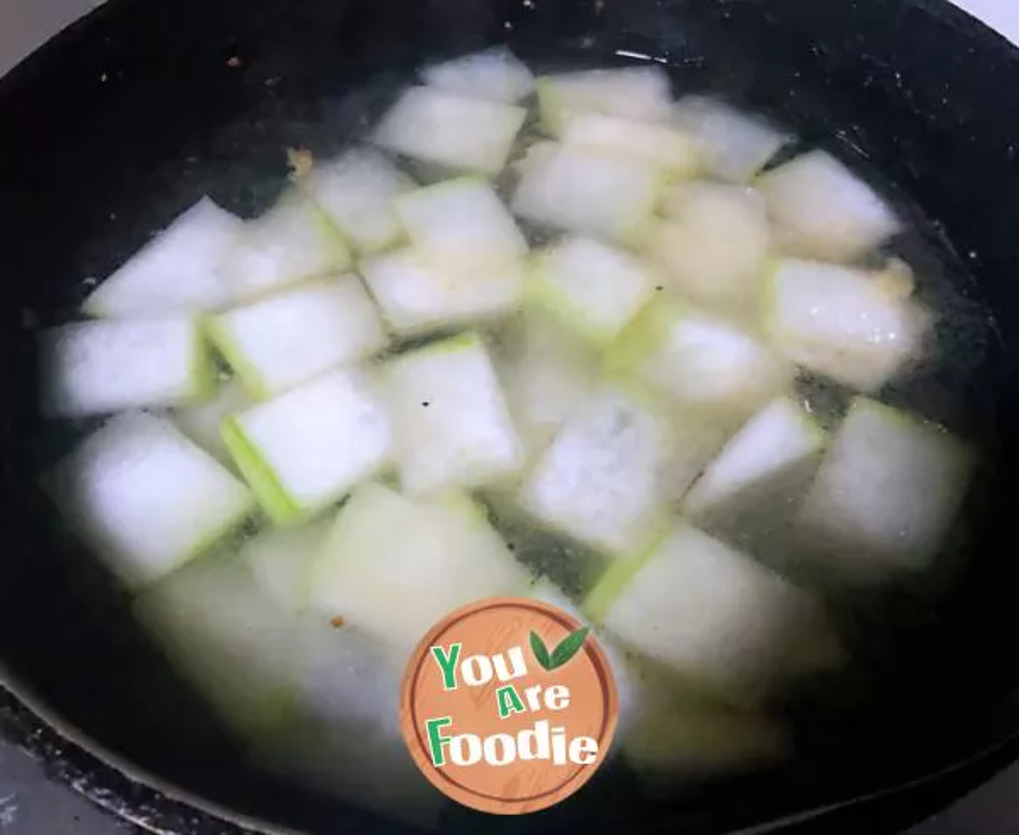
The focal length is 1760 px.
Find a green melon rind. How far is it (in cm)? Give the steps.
Pixel: (260, 477)
Edges: (223, 423), (292, 523)
Size in pixels = sqrt((292 - 223)**2 + (523 - 423)**2) = 121 px
Real size ~ 2.6 cm
Depth = focal length * real size / size in pixels = 1760 * 2.6 / 121 = 37.8 cm
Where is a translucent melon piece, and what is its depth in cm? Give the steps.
Pixel: (714, 615)
Edges: (605, 577), (836, 659)
Size in pixels = sqrt((836 - 605)**2 + (659 - 577)**2) = 245 px
Real size ~ 5.1 cm
Depth = focal length * real size / size in pixels = 1760 * 5.1 / 245 = 36.6 cm
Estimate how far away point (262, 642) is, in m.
0.368
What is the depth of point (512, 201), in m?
0.437
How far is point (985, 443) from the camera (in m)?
0.413
